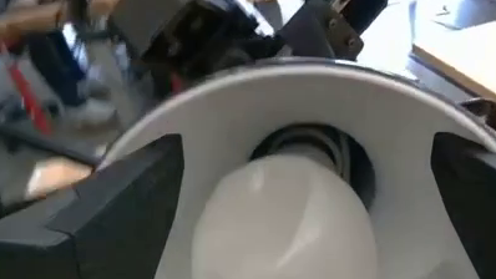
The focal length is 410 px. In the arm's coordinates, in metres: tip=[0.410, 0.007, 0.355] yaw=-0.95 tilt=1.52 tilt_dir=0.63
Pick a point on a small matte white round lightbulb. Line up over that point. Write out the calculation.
Small matte white round lightbulb: at (278, 222)
Going straight down, the gripper lands at: (330, 206)
Error right in the picture ≈ -0.015 m
Error up in the picture ≈ -0.003 m
Picture right, in the arm's axes = (cos(yaw), sin(yaw)) = (cos(-0.95), sin(-0.95)) = (0.582, -0.813)
Picture up, in the arm's axes = (-sin(yaw), cos(yaw)) = (0.813, 0.582)
Move = error right · picture right + error up · picture up = -0.015 · (0.582, -0.813) + (-0.003) · (0.813, 0.582) = (-0.011, 0.010) m
New position = tip + move = (0.410, 0.007) + (-0.011, 0.010) = (0.399, 0.017) m
Length of the move = √((-0.011)² + 0.010²) = 0.015 m
Already lined up (within 0.02 m)? 0.015 < 0.02, so yes
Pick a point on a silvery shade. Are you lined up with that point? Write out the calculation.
Silvery shade: at (298, 91)
Going straight down, the gripper lands at: (330, 206)
Error right in the picture ≈ -0.004 m
Error up in the picture ≈ 0.012 m
Picture right, in the arm's axes = (cos(yaw), sin(yaw)) = (cos(-0.95), sin(-0.95)) = (0.582, -0.813)
Picture up, in the arm's axes = (-sin(yaw), cos(yaw)) = (0.813, 0.582)
Move = error right · picture right + error up · picture up = -0.004 · (0.582, -0.813) + 0.012 · (0.813, 0.582) = (0.007, 0.010) m
New position = tip + move = (0.410, 0.007) + (0.007, 0.010) = (0.417, 0.017) m
Length of the move = √(0.007² + 0.010²) = 0.012 m
Lined up (within 0.02 m)? 0.012 < 0.02, so yes
